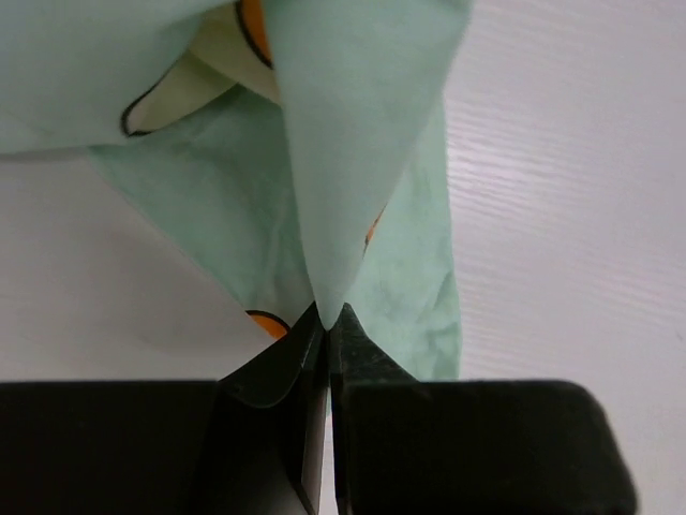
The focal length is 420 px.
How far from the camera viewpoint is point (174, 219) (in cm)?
13.6

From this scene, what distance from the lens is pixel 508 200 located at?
15.2 cm

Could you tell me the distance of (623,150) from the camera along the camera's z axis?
0.155 metres

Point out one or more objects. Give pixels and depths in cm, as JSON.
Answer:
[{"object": "placemat", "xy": [354, 129], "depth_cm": 13.3}]

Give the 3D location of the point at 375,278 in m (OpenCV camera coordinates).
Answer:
(0.011, 0.005, 0.149)

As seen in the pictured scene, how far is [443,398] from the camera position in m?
0.033

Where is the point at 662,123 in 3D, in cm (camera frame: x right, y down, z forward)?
(11.9, -5.2, 15.5)

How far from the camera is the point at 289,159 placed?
5.38 inches

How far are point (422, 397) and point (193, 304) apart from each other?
0.123 m

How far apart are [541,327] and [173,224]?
14.1 cm

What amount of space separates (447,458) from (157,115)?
13.0 cm

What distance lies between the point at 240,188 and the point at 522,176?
100 millimetres

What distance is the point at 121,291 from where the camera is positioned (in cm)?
13.9

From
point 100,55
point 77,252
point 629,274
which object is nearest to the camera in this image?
point 100,55

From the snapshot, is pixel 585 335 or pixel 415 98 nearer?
pixel 415 98

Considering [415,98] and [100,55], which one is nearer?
[100,55]

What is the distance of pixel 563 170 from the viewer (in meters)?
0.153

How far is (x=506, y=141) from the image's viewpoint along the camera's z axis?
0.148 metres
